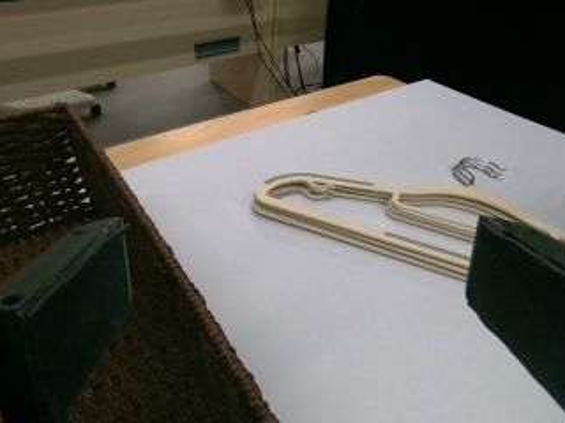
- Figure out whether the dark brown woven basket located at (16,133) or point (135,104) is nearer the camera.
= dark brown woven basket located at (16,133)
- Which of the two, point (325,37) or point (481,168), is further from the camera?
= point (325,37)
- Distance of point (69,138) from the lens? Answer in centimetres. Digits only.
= 32.7
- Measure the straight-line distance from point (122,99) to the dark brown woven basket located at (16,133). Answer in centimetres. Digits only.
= 185.2
